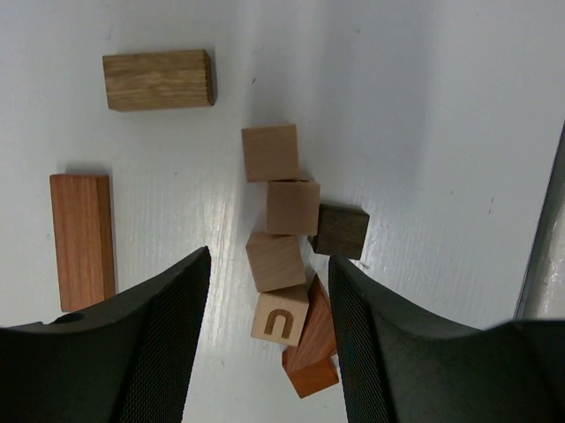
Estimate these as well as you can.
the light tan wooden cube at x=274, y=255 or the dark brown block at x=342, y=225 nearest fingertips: The light tan wooden cube
